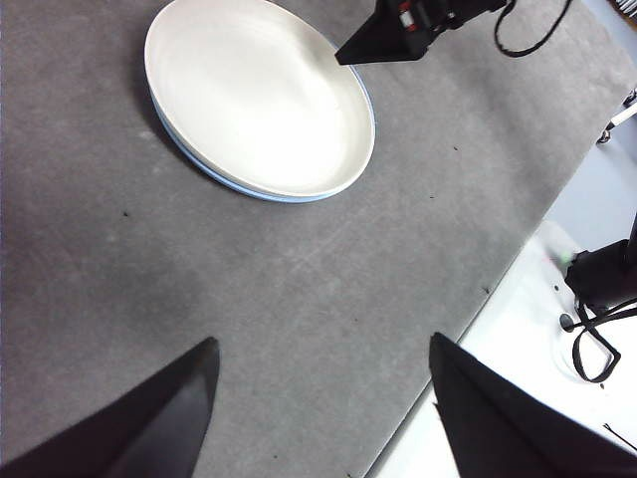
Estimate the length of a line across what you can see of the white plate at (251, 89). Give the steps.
True span ≈ 20.3 cm
Edge pixels: (152, 25), (364, 166)
Span in pixels = √((364 - 152)² + (166 - 25)²) = 255 px
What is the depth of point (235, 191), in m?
0.37
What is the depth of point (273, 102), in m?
0.41
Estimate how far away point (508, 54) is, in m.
0.60
